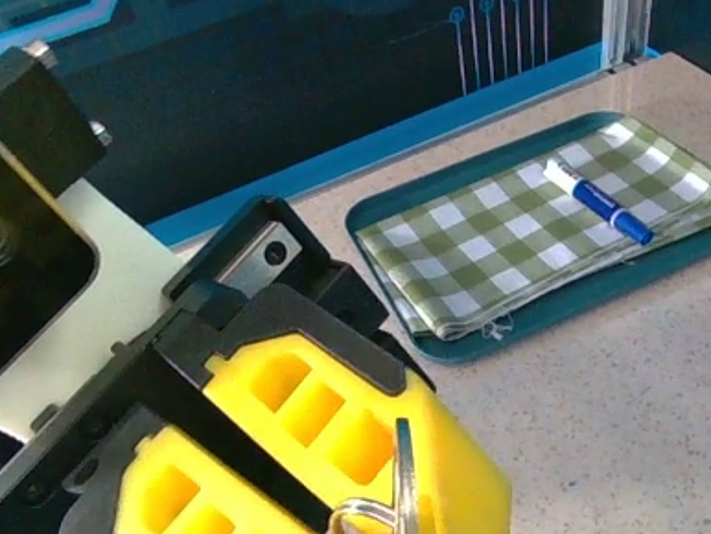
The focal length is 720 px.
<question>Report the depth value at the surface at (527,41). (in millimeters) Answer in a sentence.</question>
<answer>The camera is separated from the surface at (527,41) by 830 mm.</answer>
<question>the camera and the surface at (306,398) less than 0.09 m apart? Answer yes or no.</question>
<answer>No</answer>
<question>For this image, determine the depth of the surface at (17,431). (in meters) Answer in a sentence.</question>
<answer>The surface at (17,431) appears at a camera distance of 0.153 m.</answer>
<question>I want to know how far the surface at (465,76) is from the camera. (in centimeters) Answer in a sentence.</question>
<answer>The range from the camera to the surface at (465,76) is 82.2 cm.</answer>
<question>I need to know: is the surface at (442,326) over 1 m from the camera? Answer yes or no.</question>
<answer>No</answer>
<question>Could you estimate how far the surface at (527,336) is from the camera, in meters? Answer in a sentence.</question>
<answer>Measured from the camera, the surface at (527,336) is 0.557 m away.</answer>
